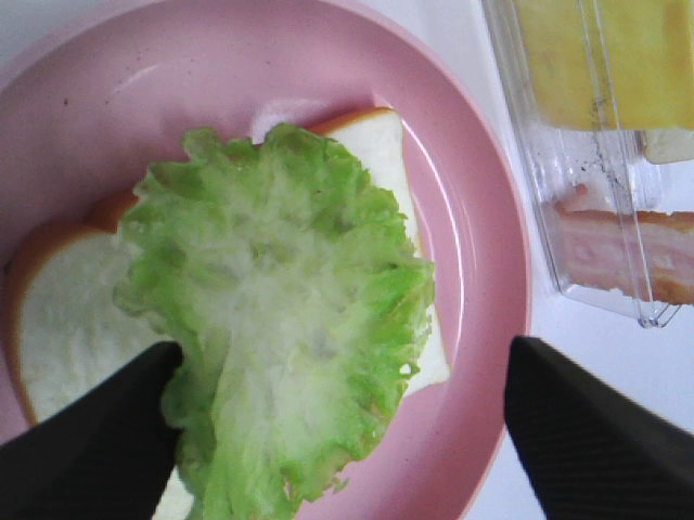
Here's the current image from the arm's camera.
**Question:** how far to the plate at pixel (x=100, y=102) from the fingertips
Use centimeters. Round it. Spell it out.
**Answer:** Nine centimetres

